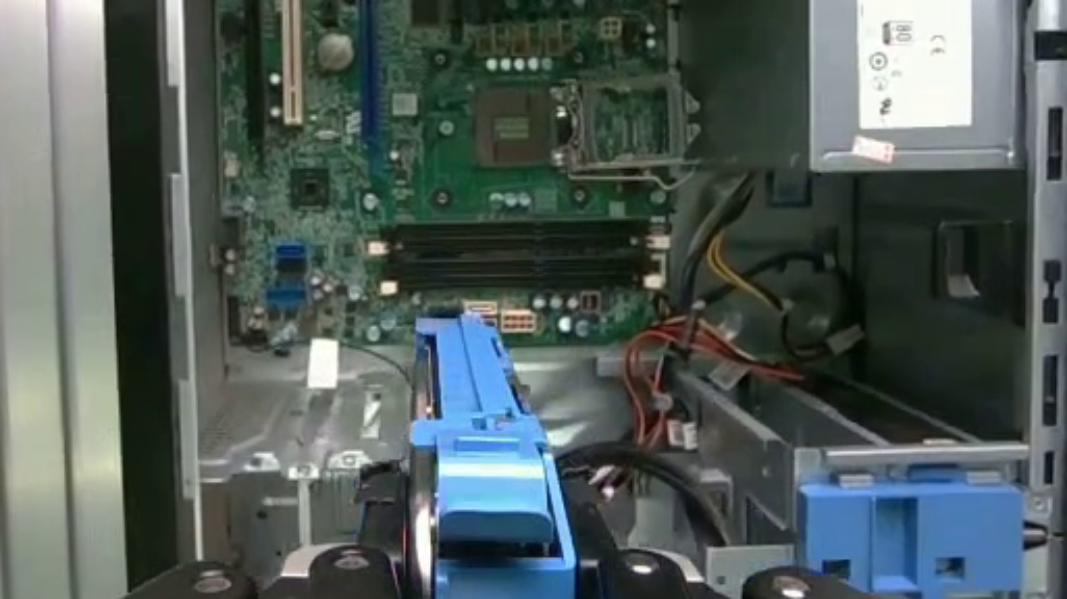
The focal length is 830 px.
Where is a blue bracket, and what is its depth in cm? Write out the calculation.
Pixel: (928, 541)
Edges: (803, 539), (1022, 539)
Apparent span = 1022 − 803 = 219 px
Real span ≈ 8.0 cm
Distance from the camera = focal length × real span / apparent span = 830 × 8.0 / 219 = 30.3 cm
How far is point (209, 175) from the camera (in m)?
0.423
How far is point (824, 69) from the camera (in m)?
0.305
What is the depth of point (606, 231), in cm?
44.4
